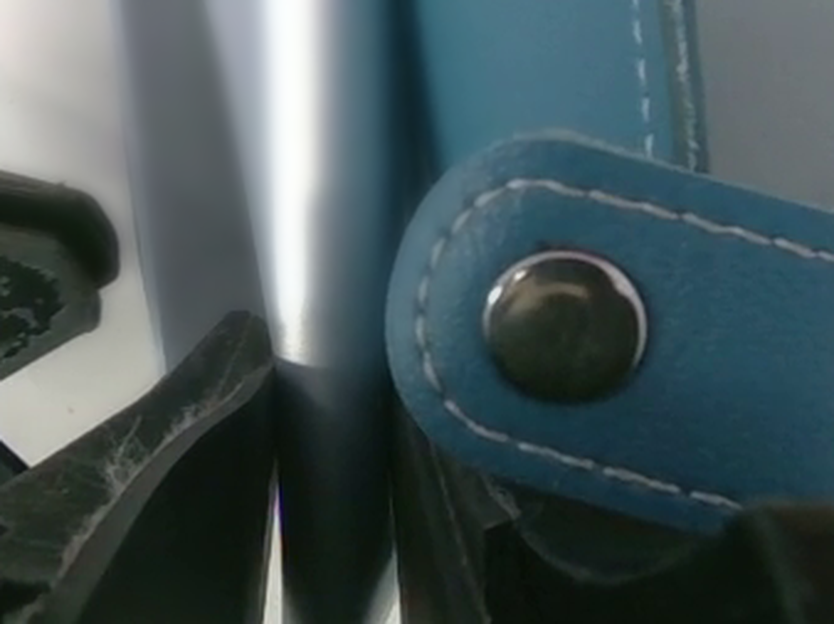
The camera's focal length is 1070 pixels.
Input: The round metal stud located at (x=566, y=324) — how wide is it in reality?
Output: 1.2cm
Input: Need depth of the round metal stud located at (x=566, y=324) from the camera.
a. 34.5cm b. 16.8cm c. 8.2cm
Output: c
